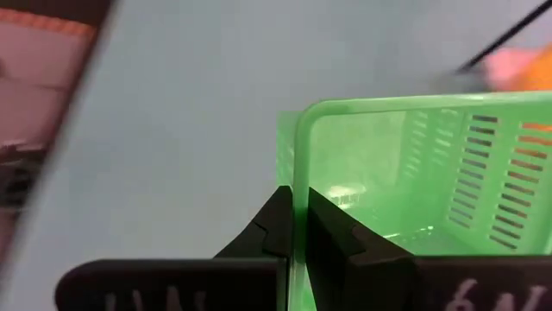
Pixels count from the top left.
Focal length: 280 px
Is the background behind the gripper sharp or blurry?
The background is blurry, while the gripper and the object near it are sharper.

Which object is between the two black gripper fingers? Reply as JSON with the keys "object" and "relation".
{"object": "green basket", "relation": "between the gripper fingers"}

How do the lifted basket seen at (414, 182) and the point at (520, 116) compare, which is closer to the camera?
the point at (520, 116)

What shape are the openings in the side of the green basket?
Narrow elongated slots

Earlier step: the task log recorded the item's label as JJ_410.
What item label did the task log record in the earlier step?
The task log recorded the label JJ_410.

